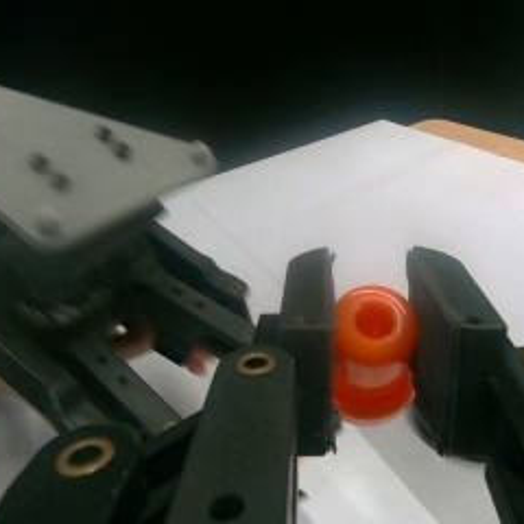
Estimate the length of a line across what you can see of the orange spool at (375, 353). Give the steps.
Real span ≈ 2.7 cm
Edge pixels: (373, 423), (378, 288)
Span in pixels = √((378 - 373)² + (423 - 288)²) = 135 px
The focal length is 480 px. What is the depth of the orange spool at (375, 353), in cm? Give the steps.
Depth = focal length · real span / span in pixels = 480 · 2.7 / 135 = 9.6 cm
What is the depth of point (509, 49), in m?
1.245
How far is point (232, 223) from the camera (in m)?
0.446
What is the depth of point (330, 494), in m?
0.215
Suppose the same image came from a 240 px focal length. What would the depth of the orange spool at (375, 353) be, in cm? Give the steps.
Depth = focal length · real span / span in pixels = 240 · 2.7 / 135 = 4.8 cm
